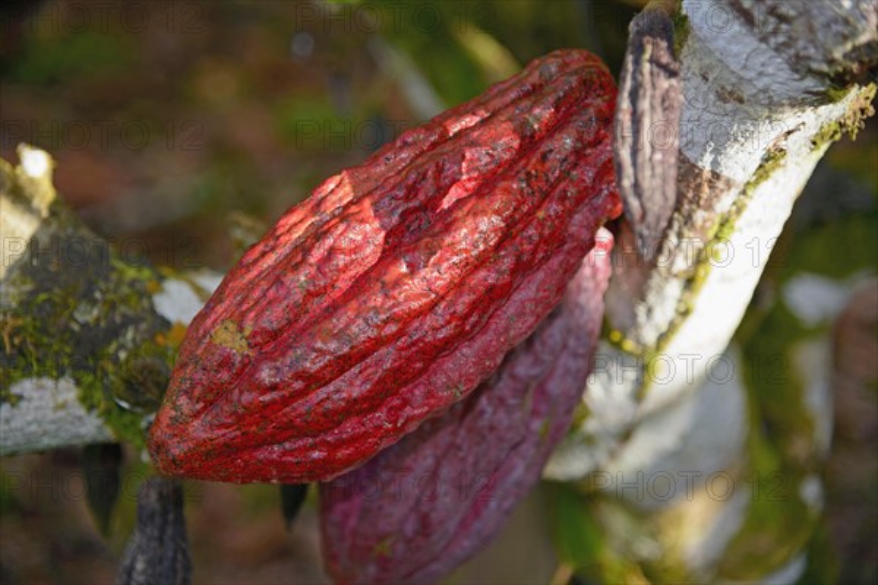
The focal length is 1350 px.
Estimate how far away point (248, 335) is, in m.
0.39
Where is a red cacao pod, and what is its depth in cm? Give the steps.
Position in the image: (395, 282)
Endpoints: (167, 471), (610, 98)
Span in pixels = √((610 - 167)² + (471 - 98)²) = 579 px
Actual span ≈ 17.0 cm
Distance = focal length × actual span / span in pixels = 1350 × 17.0 / 579 = 39.6 cm
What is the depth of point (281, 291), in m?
0.39
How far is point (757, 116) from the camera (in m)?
0.38
